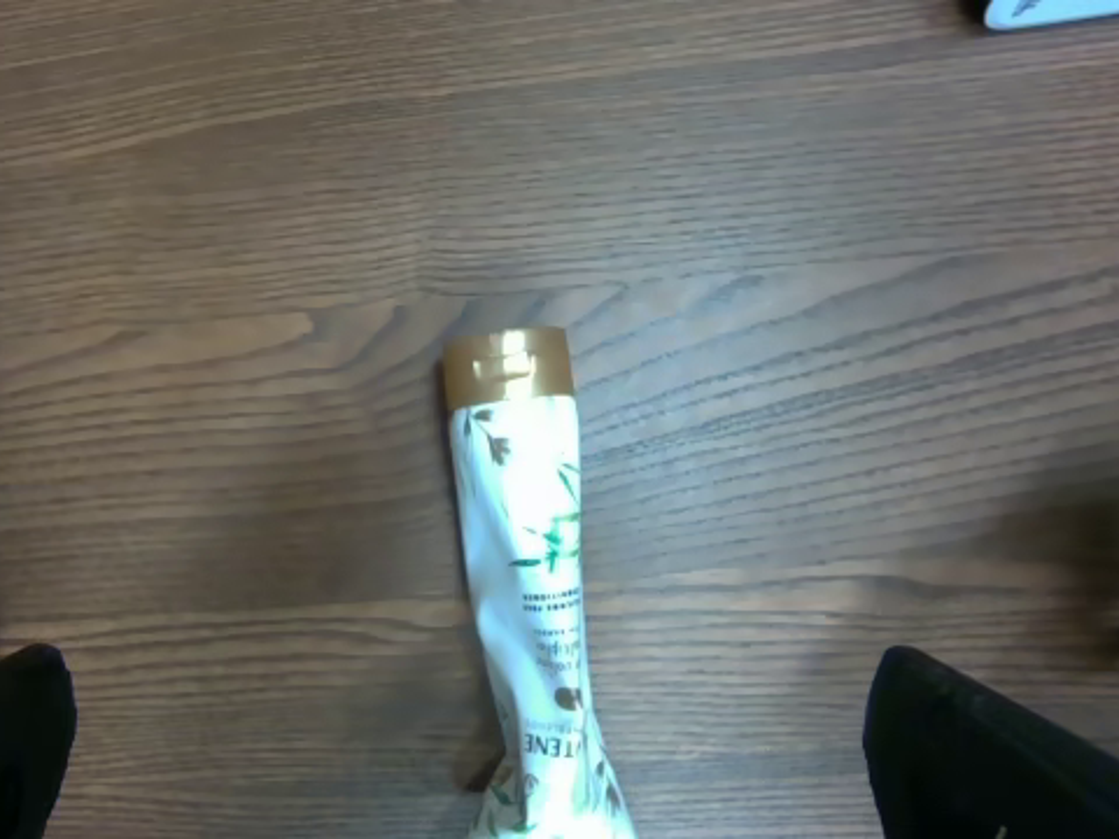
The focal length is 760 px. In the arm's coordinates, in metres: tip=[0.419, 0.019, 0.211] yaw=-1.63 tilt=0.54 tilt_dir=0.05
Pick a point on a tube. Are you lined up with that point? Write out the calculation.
Tube: pixel (553, 795)
Spot straight below the gripper: (484, 558)
Error right in the image ≈ 0.024 m
Error up in the image ≈ -0.077 m
Image right, in the arm's axes = (cos(yaw), sin(yaw)) = (cos(-1.63), sin(-1.63)) = (-0.059, -0.998)
Image up, in the arm's axes = (-sin(yaw), cos(yaw)) = (0.998, -0.059)
Move = error right · image right + error up · image up = 0.024 · (-0.059, -0.998) + (-0.077) · (0.998, -0.059) = (-0.078, -0.019) m
Target = tip + move = (0.419, 0.019) + (-0.078, -0.019) = (0.341, 0.000) m
Length of the move = √((-0.078)² + (-0.019)²) = 0.080 m
Lined up (within 0.02 m)? 0.080 ≥ 0.02, so no
